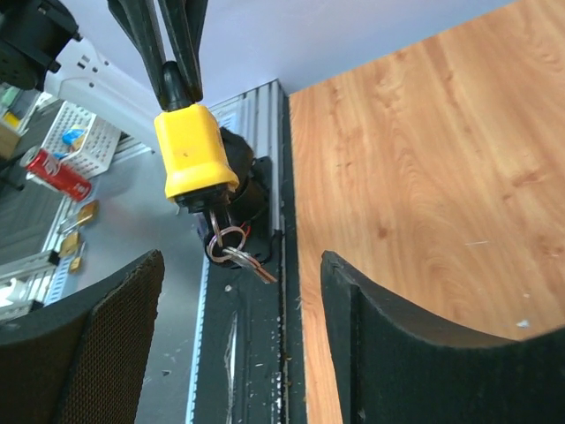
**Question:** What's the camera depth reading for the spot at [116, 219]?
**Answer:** It's about 75.3 cm away.

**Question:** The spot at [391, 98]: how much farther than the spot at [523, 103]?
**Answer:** The gap is 10.7 cm.

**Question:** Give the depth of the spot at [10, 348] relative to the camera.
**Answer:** The depth is 5.4 cm.

